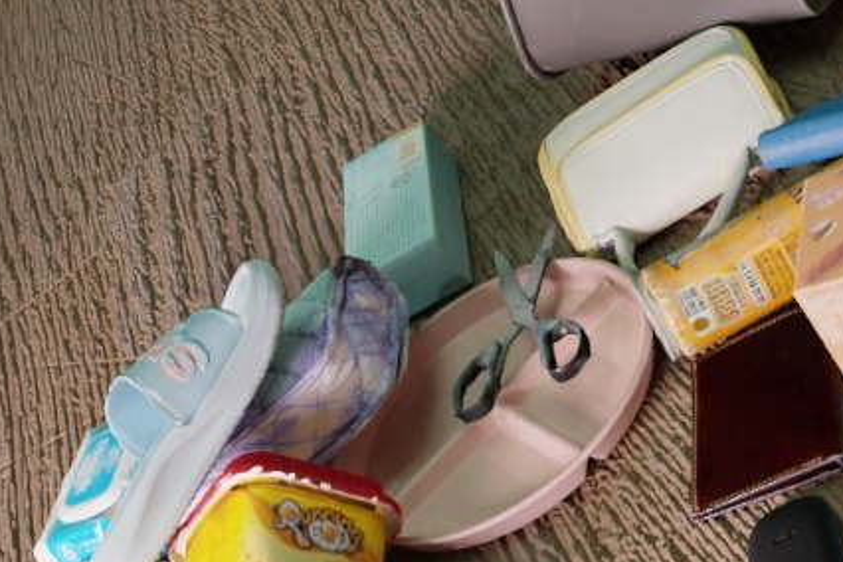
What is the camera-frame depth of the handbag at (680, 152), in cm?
117.1
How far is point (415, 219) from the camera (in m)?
1.293
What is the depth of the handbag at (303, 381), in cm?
117.9
